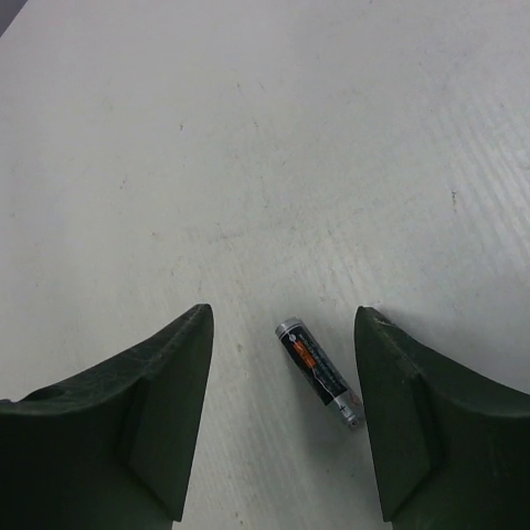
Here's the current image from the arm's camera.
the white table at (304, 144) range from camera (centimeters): 17.0
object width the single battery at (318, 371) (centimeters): 1.0
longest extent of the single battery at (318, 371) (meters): 0.045
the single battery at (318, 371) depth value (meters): 0.152
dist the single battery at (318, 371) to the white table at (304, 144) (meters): 0.087
